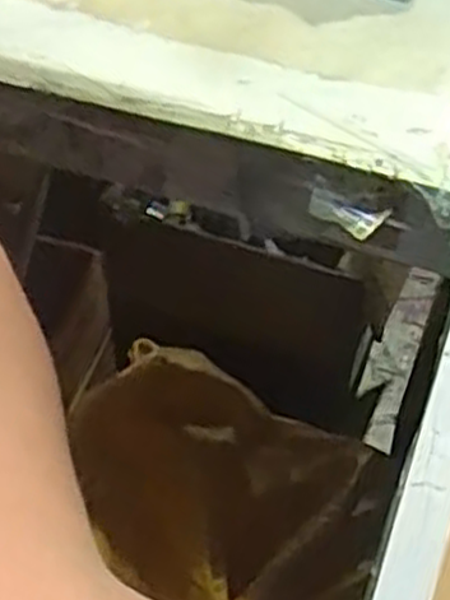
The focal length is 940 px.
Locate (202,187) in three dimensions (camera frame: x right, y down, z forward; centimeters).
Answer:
(-1.0, -4.9, 40.3)

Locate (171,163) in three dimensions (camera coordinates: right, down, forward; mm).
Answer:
(-23, -59, 399)

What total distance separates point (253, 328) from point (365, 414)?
19.3 cm

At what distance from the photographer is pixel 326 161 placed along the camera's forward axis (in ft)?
1.187

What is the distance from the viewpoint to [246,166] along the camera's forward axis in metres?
0.380

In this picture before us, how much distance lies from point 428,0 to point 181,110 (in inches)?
6.85

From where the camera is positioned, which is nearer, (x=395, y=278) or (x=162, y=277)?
(x=395, y=278)

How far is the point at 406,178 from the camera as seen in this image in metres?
0.352

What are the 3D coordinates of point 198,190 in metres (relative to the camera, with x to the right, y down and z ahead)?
(-0.012, -0.048, 0.407)

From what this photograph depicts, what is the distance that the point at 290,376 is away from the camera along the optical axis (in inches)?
51.13

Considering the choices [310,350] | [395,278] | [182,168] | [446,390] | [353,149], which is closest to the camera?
[446,390]

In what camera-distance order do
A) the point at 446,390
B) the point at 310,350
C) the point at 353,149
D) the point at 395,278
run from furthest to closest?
the point at 310,350 > the point at 395,278 > the point at 353,149 > the point at 446,390

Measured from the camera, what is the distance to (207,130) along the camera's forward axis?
37.4 centimetres

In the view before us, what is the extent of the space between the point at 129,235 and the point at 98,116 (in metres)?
0.832

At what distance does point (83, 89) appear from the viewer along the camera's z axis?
1.266 ft

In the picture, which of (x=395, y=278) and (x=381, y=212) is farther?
(x=395, y=278)

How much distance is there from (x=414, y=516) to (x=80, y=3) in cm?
29.2

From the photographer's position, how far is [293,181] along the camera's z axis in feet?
1.225

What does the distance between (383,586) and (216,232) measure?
2.888ft

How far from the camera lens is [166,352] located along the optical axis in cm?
75.2

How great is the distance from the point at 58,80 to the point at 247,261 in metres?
0.810

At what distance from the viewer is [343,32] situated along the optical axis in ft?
1.459

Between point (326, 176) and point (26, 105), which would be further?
point (26, 105)
